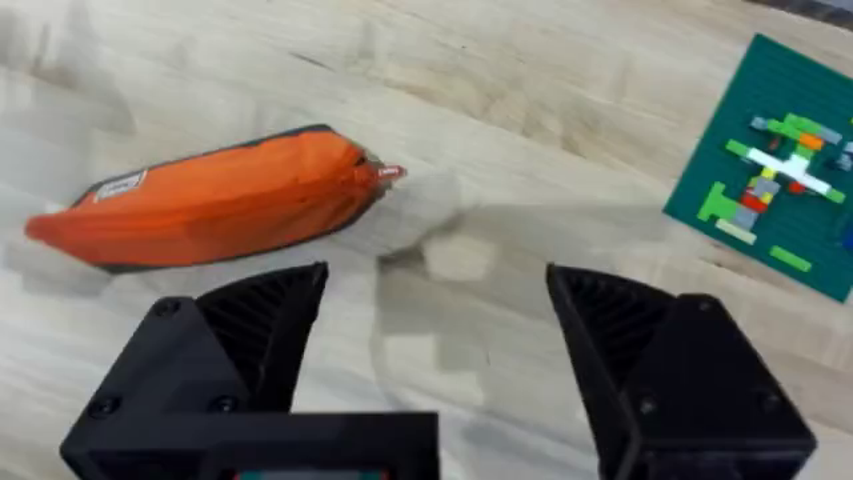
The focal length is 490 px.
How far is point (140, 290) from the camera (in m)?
0.404
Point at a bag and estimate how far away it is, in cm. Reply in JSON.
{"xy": [241, 200], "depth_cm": 31.6}
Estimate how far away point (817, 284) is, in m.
0.387
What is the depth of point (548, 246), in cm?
39.5
